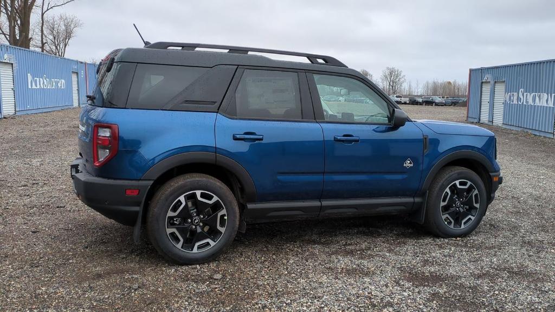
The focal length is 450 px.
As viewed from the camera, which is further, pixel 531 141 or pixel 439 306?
pixel 531 141

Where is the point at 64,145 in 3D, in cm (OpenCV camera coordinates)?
(-559, -26, 1185)

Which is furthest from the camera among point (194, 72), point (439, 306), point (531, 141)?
point (531, 141)

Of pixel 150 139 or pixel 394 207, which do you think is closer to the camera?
pixel 150 139

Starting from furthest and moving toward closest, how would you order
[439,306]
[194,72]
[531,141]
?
[531,141] > [194,72] > [439,306]

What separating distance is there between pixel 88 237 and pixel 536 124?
58.7 ft

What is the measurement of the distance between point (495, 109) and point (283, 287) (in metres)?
21.8

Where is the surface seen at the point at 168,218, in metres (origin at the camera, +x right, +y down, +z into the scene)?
(-0.90, 0.52, 3.72)

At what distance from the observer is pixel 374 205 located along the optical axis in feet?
14.4

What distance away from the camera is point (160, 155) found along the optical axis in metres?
3.62

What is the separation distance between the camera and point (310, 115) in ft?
13.7

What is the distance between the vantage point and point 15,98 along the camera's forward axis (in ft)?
65.6

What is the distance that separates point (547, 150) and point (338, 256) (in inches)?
469

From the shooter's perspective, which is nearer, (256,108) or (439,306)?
(439,306)

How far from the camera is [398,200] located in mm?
4492

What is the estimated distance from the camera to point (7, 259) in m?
3.90

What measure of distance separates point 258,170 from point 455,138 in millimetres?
2137

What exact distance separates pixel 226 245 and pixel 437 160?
2272mm

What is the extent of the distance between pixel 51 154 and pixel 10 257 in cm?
688

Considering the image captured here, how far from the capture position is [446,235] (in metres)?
4.69

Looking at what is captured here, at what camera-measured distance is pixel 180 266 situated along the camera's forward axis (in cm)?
384

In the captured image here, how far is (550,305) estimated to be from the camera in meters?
3.27

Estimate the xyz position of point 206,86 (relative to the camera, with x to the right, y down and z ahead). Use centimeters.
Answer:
(-61, -60, 390)
